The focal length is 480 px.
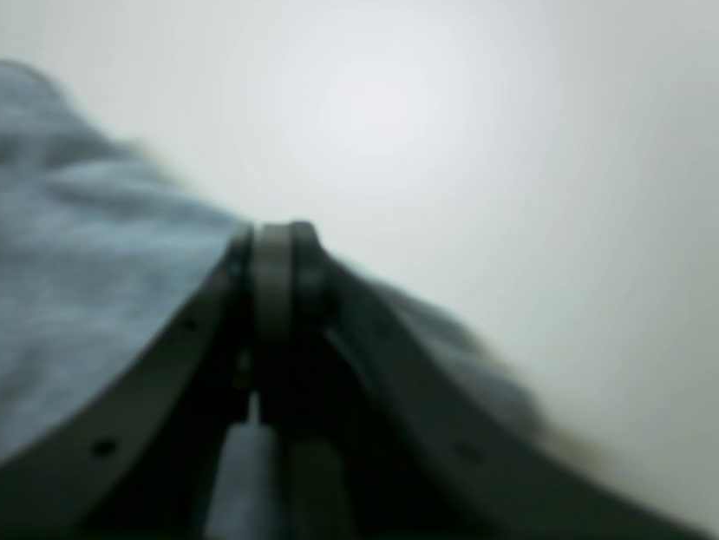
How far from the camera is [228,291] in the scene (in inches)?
3.60

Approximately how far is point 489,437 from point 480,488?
10 mm

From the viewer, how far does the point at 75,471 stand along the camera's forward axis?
48 millimetres

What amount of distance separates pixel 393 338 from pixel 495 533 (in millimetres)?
37

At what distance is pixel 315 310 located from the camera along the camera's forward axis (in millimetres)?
93

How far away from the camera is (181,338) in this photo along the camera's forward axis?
0.250ft

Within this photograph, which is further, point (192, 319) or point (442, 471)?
point (192, 319)

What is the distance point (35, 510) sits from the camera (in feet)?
0.14

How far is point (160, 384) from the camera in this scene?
0.213ft

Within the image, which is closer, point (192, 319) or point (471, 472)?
point (471, 472)

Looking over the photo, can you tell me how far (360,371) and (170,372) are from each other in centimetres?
2.9

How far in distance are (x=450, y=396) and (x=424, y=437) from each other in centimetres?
1.1

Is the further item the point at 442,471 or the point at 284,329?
the point at 284,329

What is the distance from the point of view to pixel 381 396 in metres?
0.07

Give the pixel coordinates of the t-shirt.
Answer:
(56, 232)

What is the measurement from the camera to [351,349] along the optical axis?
0.265 ft

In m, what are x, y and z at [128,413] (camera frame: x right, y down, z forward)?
(-0.031, 0.019, 0.059)

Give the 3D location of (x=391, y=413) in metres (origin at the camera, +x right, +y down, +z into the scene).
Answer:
(0.004, 0.020, 0.066)
